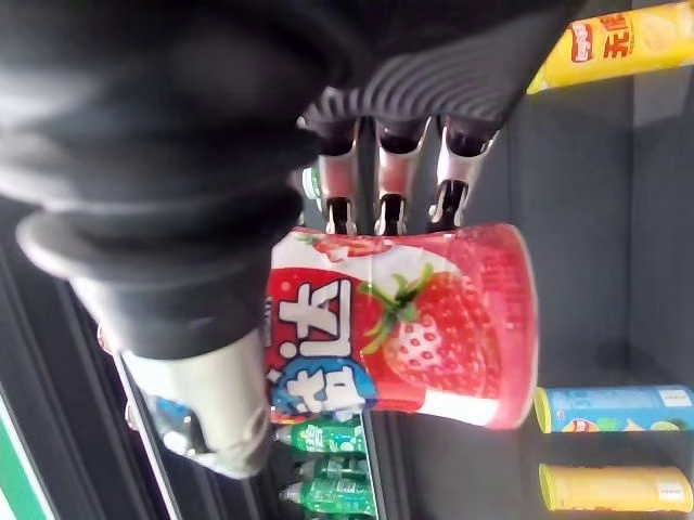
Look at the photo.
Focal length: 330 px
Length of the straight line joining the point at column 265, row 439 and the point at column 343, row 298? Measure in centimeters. 4.3 cm
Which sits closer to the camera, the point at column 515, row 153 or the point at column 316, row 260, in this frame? That's the point at column 316, row 260.
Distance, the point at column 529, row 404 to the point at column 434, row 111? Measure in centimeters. Estimated: 8.8 cm.
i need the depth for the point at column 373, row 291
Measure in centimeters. Estimated at 9.9 cm.
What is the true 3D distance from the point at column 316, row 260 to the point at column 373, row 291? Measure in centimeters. Close to 2.1 cm.
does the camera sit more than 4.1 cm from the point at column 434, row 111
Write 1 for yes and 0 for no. 1
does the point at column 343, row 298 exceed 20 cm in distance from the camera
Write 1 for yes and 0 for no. 0
